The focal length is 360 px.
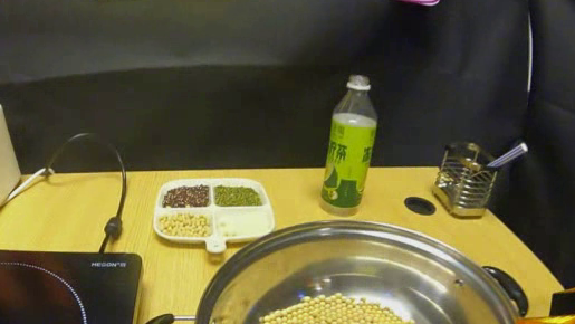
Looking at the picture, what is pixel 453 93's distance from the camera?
74.1 cm

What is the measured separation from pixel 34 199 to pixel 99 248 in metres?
0.222

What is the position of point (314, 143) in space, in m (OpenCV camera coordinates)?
(0.056, -0.042, 0.725)

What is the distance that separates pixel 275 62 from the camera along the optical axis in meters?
0.640

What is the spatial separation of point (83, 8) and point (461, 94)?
79.2 cm

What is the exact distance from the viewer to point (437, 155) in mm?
789

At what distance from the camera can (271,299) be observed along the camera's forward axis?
295 millimetres

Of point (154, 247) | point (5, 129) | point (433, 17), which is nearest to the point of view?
point (154, 247)

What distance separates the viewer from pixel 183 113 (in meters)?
0.617

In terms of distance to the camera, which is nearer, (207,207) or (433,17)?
(207,207)

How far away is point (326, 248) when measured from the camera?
13.21 inches

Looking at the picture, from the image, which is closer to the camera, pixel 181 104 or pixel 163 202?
pixel 163 202

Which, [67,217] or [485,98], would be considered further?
[485,98]

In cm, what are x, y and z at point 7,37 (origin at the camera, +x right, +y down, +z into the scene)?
(-47.5, -28.0, 46.1)

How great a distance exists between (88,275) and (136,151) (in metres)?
0.388

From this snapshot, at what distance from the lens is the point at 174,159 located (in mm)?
642

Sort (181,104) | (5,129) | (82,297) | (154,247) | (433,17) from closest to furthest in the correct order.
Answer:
(82,297), (154,247), (5,129), (181,104), (433,17)

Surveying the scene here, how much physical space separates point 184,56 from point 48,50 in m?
0.247

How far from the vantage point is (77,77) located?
530 mm

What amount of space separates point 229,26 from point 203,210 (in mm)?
378

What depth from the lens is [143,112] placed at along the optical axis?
59.1 cm

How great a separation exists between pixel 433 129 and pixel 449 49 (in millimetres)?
207

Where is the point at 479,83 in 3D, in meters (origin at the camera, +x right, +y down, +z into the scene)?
(0.463, -0.213, 0.736)
